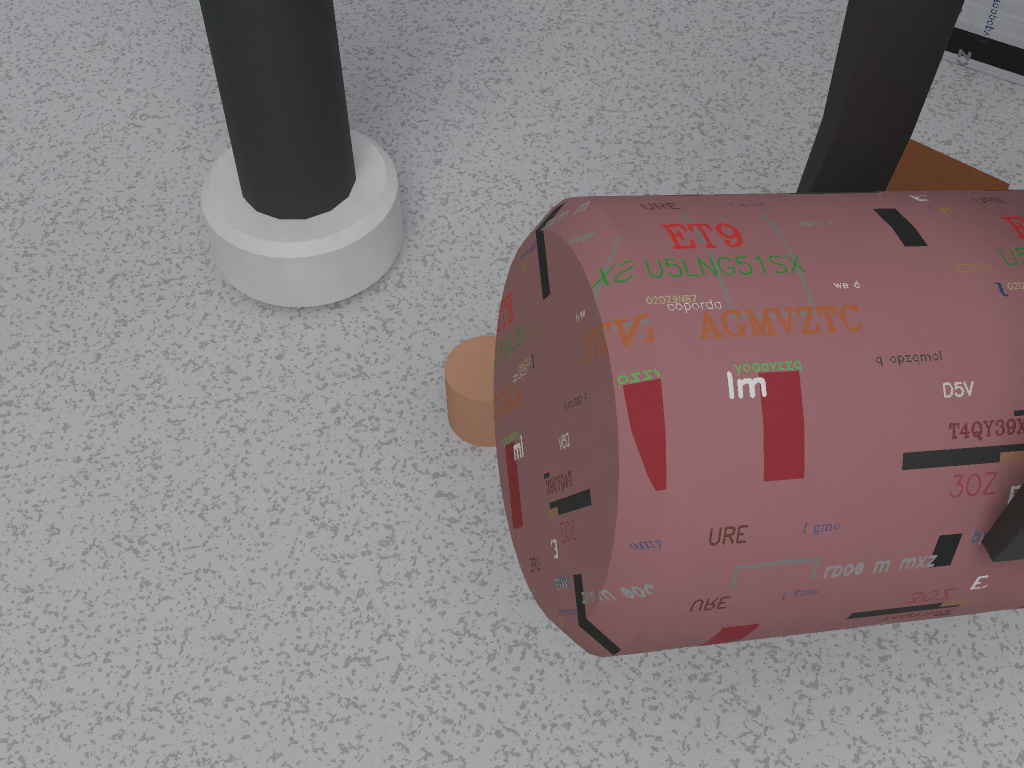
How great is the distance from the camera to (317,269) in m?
0.505

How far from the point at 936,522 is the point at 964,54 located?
42.4cm

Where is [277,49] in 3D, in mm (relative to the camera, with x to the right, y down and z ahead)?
(-77, -110, 445)

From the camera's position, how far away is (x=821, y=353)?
0.761ft

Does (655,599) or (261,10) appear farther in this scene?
(261,10)

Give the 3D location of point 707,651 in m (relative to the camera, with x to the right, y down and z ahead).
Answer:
(0.062, 0.085, 0.431)

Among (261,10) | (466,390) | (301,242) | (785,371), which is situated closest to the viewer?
(785,371)

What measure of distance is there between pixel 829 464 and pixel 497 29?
17.46 inches

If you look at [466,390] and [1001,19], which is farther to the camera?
[1001,19]

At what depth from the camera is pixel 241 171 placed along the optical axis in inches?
19.62

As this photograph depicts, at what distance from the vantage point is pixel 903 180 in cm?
51.4

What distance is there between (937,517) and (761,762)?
0.622 feet

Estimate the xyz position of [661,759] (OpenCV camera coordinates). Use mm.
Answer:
(45, 113, 409)

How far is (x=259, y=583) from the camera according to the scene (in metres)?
0.448

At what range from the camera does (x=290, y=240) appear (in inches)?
19.61

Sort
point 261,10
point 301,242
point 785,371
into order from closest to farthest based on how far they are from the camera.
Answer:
point 785,371 < point 261,10 < point 301,242

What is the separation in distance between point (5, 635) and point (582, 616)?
0.260 metres

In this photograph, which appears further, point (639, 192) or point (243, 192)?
point (639, 192)

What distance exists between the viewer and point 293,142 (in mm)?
476

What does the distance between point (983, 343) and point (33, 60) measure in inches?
19.90

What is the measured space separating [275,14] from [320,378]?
0.135m

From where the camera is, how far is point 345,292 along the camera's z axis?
0.519 m

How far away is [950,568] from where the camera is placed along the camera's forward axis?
25.0cm
